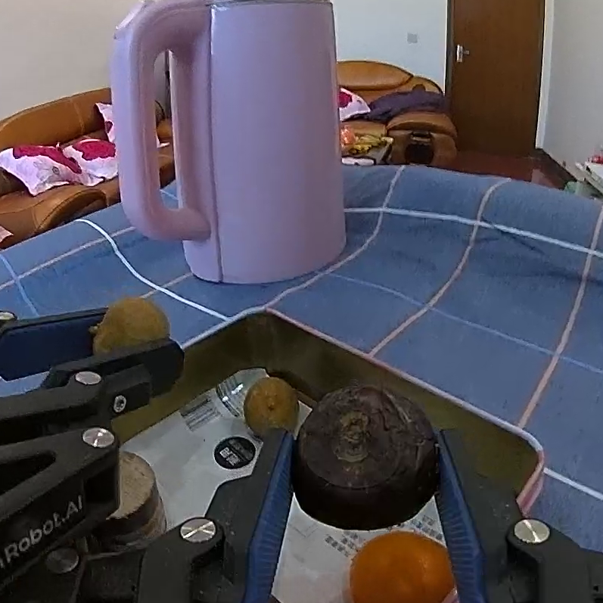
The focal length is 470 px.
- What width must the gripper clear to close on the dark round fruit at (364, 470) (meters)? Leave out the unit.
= 0.034
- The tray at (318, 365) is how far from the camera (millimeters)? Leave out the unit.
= 210
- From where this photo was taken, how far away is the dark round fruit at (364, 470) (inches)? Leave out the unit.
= 4.1
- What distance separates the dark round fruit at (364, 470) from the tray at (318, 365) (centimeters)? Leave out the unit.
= 10.8
